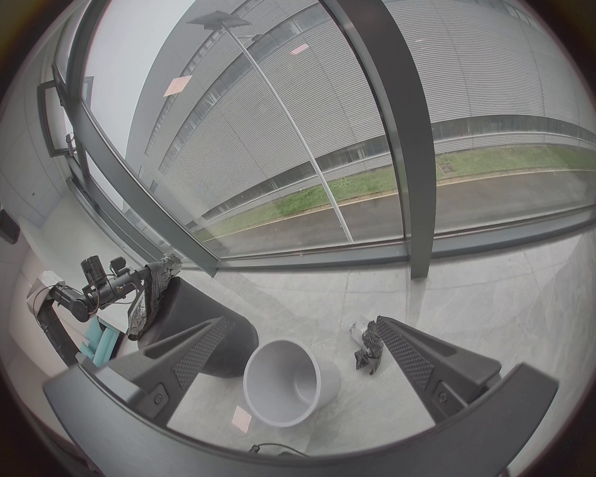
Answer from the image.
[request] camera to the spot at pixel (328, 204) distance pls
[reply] 59.0 cm
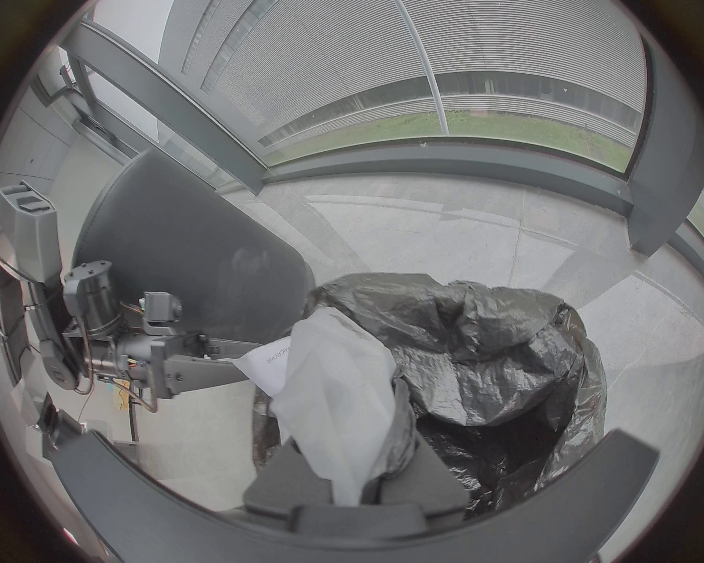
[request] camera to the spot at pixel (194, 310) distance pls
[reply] 22.8 cm
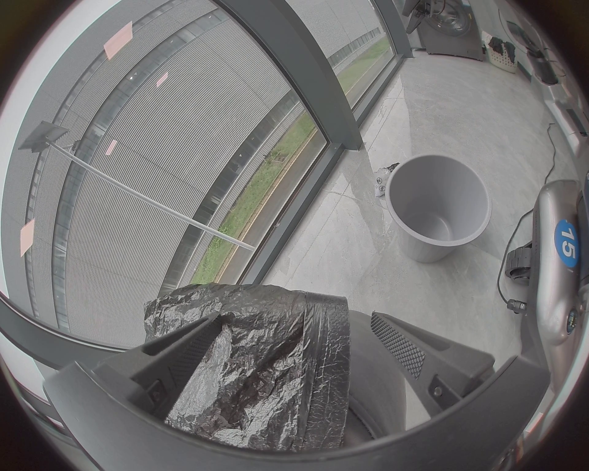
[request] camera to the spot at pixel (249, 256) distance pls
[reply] 71.9 cm
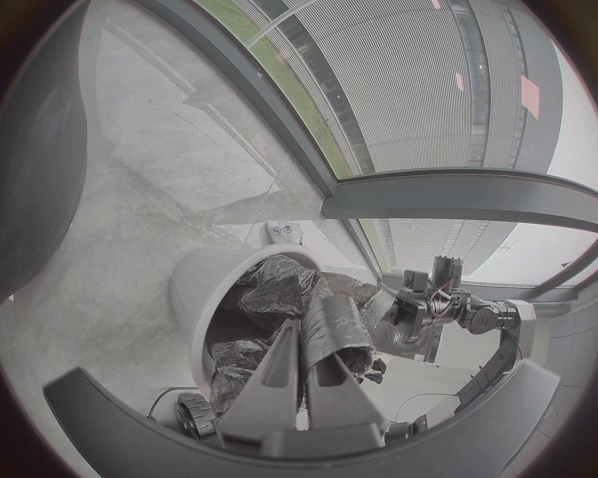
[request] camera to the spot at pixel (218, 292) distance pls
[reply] 11.6 cm
